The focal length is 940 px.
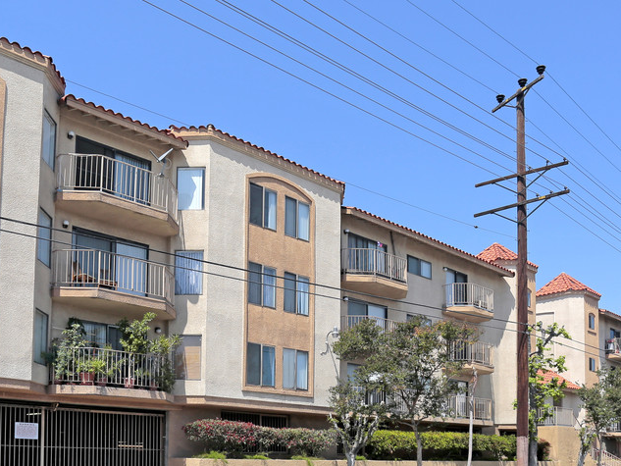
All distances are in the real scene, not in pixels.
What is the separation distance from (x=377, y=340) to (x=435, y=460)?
37.0ft

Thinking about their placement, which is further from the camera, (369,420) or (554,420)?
(554,420)

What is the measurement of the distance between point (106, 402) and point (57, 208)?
550cm

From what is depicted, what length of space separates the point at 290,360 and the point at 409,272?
1030 centimetres

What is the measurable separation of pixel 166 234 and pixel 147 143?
280 cm

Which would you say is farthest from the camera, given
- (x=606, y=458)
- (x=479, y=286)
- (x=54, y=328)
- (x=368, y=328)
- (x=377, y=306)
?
(x=606, y=458)

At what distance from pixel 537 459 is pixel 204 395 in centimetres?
2282

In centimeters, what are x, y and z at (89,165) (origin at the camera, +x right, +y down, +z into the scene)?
(-627, -192, 2642)

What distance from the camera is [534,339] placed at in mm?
46628

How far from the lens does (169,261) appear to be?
28.1 meters

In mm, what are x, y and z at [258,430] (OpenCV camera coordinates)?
(-1539, 5836, 27544)

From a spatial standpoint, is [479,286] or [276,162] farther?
[479,286]

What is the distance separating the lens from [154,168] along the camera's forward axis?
1112 inches

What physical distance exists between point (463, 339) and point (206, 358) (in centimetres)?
761

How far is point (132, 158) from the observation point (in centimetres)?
2777

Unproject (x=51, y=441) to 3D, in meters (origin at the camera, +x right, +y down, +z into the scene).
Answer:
(-6.89, 5.56, 24.58)

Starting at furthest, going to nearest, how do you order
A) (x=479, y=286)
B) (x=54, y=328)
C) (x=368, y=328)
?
(x=479, y=286) > (x=368, y=328) > (x=54, y=328)

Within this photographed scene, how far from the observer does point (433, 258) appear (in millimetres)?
41179

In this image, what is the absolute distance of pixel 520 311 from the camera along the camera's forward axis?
30.2 metres

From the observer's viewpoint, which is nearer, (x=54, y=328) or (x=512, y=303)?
(x=54, y=328)

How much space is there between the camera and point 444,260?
4195cm

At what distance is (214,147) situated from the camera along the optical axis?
2890cm

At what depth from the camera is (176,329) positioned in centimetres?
2774
